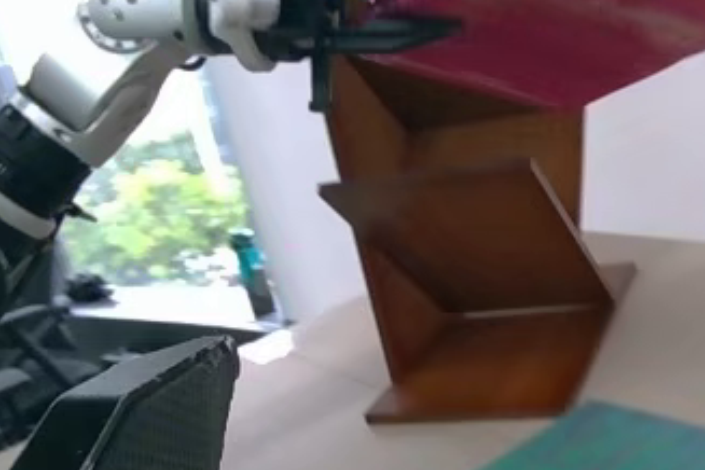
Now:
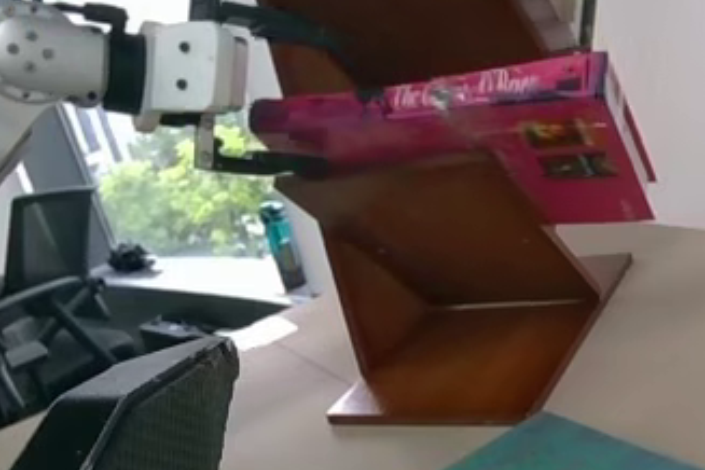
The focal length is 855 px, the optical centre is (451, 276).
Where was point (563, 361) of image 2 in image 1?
[591, 358]
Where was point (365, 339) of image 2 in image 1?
[395, 344]
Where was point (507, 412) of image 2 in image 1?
[544, 407]
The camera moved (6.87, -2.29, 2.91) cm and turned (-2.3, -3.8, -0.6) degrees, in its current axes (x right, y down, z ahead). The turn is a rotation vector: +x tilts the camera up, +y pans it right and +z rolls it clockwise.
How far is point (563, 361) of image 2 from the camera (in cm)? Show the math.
In image 1: (591, 358)
Lens distortion: small
Corrected for the turn = (591, 358) rotated by (2.3, 3.8, 0.6) degrees = (649, 326)
Shift in x = 649 − 563 = 86 px
Pixels from centre = 649 − 451 = 198 px
Depth = (focal length × move right − pixels from centre × move ahead) / shift = (855 × 6.87 − 198 × 2.91) / 86 = (5873.85 − 576.18) / 86 = 5297.67 / 86 = 61.6 cm
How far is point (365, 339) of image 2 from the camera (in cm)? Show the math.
In image 1: (395, 344)
Lens distortion: small
Corrected for the turn = (395, 344) rotated by (2.3, 3.8, 0.6) degrees = (451, 309)
Shift in x = 451 − 365 = 86 px
Pixels from centre = 451 − 451 = 0 px
Depth = (focal length × move right − pixels from centre × move ahead) / shift = (855 × 6.87 − 0 × 2.91) / 86 = (5873.85 − 0) / 86 = 5873.85 / 86 = 68.3 cm
